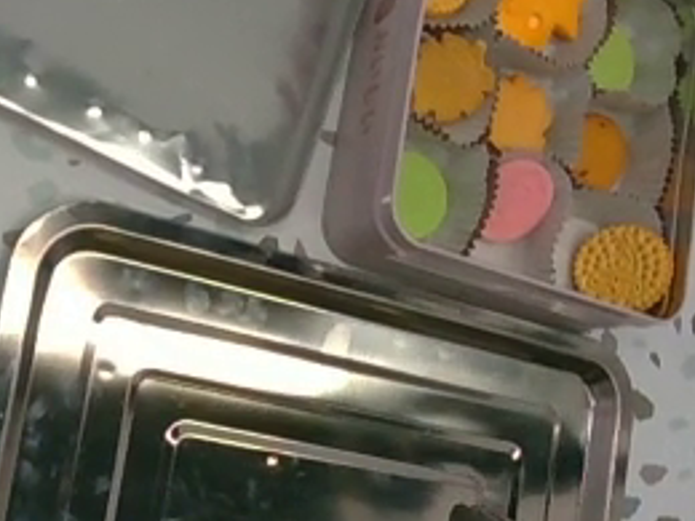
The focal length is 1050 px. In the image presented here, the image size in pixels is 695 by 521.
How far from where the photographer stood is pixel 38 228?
422mm

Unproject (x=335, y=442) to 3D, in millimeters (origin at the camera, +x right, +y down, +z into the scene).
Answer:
(-6, 87, 496)

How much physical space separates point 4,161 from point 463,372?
9.92 inches

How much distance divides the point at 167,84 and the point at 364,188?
0.332ft

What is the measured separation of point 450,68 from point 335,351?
0.481 ft

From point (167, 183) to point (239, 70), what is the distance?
67 millimetres

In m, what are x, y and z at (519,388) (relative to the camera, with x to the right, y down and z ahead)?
(0.088, 0.068, 0.559)

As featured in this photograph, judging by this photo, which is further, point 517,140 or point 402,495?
point 517,140

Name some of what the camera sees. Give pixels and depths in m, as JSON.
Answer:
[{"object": "cookies", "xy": [543, 105], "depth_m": 0.561}, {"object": "pleated white paper cups", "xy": [471, 180], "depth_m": 0.523}]

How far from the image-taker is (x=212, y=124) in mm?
483

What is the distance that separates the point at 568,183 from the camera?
1.812 feet

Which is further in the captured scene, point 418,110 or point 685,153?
point 685,153

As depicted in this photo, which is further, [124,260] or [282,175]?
[282,175]

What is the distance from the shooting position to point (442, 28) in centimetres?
52.2

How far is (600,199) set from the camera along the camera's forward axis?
0.57m

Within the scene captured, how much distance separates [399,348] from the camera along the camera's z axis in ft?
1.71

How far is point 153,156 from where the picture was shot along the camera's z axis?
464 mm

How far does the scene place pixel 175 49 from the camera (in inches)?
18.78
